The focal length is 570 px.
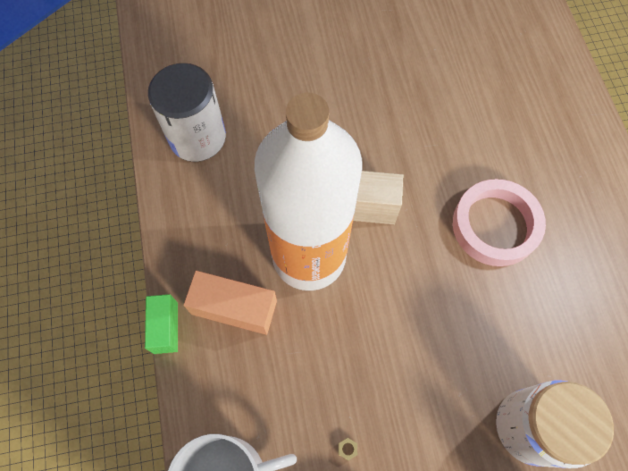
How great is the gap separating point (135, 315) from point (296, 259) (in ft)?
3.431

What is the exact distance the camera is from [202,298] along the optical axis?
0.620 metres

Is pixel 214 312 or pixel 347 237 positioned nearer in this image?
pixel 347 237

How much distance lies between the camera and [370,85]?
770mm

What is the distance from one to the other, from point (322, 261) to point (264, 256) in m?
0.129

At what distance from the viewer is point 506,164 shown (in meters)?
0.729

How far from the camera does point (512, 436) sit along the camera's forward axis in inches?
22.46

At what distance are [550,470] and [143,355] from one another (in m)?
1.093

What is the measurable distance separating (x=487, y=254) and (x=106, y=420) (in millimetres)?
1112

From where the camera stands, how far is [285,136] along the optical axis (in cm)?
41.8

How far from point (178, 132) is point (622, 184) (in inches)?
21.46

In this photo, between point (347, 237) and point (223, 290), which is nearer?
point (347, 237)

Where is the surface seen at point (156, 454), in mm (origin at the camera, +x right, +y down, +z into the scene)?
(-379, 527, 1374)

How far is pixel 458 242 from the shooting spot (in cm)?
69.1

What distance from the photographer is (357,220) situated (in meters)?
0.698

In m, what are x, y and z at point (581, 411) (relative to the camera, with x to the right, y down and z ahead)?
(0.240, 0.158, 0.523)

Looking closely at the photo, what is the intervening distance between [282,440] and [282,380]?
0.204 feet

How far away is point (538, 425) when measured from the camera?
518mm

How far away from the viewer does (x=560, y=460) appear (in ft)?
1.683

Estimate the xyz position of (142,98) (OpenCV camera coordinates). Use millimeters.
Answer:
(-231, -184, 762)
